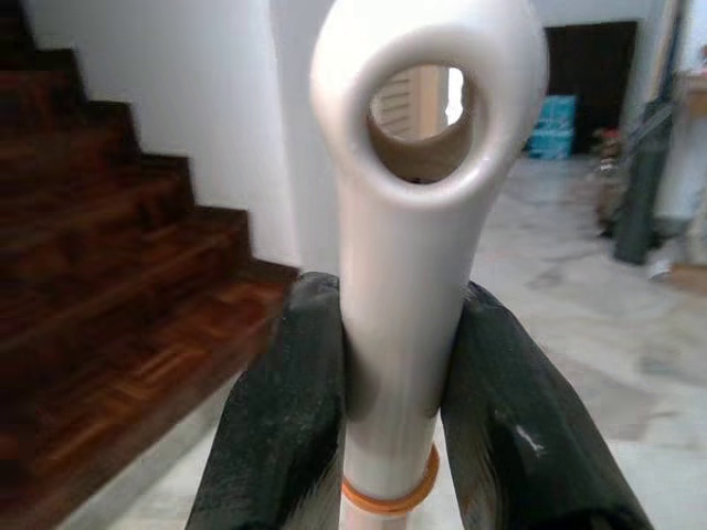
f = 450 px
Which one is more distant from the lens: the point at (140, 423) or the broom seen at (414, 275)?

The point at (140, 423)

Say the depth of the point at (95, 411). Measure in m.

Roughly 0.868 meters

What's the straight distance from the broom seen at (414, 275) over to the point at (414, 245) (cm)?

Roughly 0.5 centimeters

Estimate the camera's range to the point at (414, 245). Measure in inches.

Roughly 2.5 inches

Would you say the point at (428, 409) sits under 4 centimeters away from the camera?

No

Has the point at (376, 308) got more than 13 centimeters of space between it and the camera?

No

